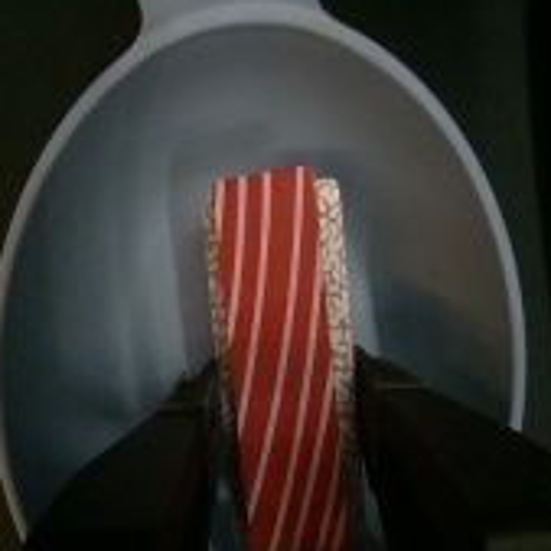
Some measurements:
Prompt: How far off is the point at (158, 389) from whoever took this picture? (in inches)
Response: Roughly 6.1 in.

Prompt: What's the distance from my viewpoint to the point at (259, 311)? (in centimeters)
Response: Its depth is about 12.6 cm.

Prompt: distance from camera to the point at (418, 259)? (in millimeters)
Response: Depth: 143 mm.

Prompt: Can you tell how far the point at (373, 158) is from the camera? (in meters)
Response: 0.139 m or so.

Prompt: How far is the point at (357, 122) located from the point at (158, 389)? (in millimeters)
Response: Close to 83 mm.

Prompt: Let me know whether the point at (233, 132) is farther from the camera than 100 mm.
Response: Yep

